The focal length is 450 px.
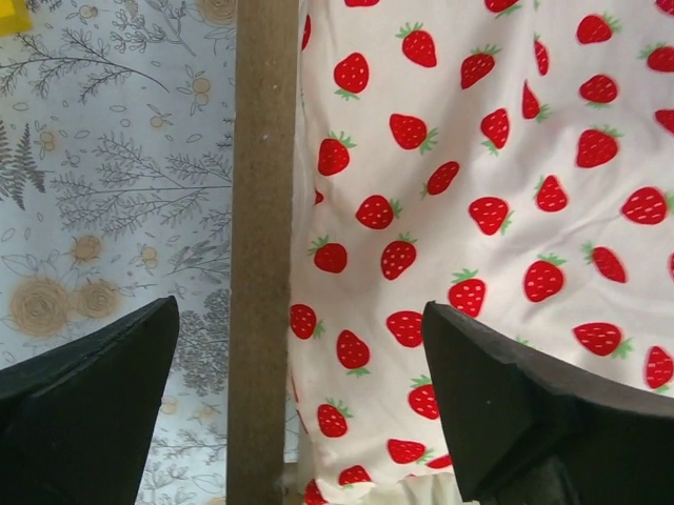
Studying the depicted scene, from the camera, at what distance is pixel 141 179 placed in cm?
32.5

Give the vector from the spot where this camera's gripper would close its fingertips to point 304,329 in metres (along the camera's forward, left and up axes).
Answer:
(0.061, 0.003, -0.016)

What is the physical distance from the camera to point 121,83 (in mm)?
317

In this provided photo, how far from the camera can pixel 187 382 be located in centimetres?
34.2

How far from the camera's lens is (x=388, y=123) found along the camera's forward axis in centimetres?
20.4

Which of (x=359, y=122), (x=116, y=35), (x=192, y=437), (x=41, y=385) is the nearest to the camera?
(x=41, y=385)

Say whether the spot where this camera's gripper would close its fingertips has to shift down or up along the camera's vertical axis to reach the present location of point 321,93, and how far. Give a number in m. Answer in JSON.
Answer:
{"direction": "up", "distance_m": 0.091}

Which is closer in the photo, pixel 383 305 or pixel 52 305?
pixel 383 305

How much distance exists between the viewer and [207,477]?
1.149ft

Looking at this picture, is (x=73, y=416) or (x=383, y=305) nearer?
(x=73, y=416)

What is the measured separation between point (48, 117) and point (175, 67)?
3.82 inches

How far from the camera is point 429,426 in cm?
20.5

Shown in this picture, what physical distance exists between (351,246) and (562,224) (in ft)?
0.30

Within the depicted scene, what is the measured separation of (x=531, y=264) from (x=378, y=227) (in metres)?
0.07

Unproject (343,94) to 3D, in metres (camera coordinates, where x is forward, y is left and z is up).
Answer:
(0.202, -0.003, 0.070)

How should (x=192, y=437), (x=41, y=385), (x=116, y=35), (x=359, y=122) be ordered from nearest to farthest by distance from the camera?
(x=41, y=385)
(x=359, y=122)
(x=116, y=35)
(x=192, y=437)

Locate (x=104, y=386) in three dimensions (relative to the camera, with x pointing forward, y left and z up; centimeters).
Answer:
(9.4, 5.0, -2.9)

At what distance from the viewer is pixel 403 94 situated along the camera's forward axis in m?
0.20

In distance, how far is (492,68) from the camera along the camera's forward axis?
0.640 feet

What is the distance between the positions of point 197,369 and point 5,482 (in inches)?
11.49

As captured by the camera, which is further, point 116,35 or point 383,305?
point 116,35

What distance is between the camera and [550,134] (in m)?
0.20

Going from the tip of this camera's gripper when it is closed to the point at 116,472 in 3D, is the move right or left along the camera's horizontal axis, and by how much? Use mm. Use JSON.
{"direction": "left", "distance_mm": 39}

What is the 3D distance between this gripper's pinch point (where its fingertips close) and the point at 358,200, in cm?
7.6

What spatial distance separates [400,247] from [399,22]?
9.7 centimetres

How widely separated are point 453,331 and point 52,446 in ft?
0.31

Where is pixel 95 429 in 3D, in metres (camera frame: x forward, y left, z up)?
(0.090, 0.050, -0.037)
